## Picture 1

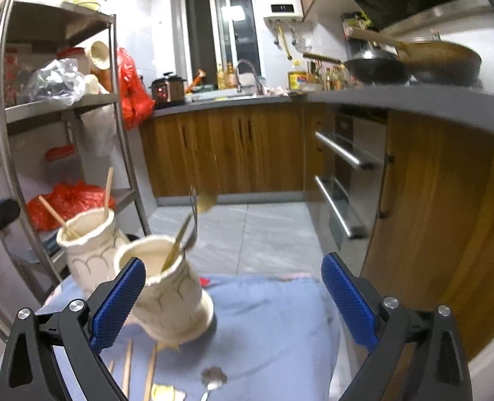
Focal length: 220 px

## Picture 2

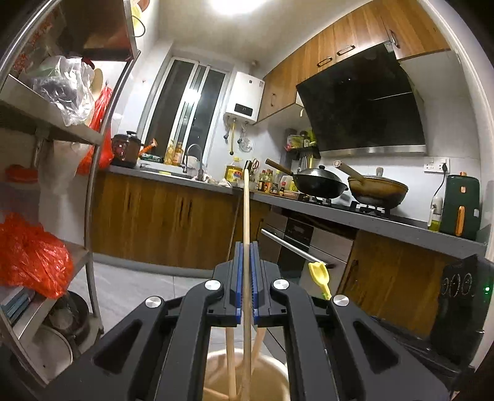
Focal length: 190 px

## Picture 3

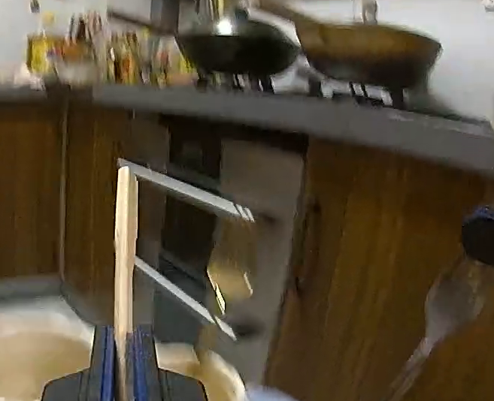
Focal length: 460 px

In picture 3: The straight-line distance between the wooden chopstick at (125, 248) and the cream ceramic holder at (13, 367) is 127 mm.
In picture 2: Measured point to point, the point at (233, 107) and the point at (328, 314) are 1990 mm apart.
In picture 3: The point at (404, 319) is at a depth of 565 mm.
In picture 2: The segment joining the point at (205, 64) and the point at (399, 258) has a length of 2552 mm.
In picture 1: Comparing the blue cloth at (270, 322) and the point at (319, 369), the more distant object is the blue cloth at (270, 322).
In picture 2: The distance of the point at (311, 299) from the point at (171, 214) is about 1371 mm.
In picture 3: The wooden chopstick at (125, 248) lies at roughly 141 mm from the camera.
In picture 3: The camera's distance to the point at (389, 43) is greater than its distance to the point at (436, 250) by 281 mm.
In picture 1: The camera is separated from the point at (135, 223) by 1447 mm.
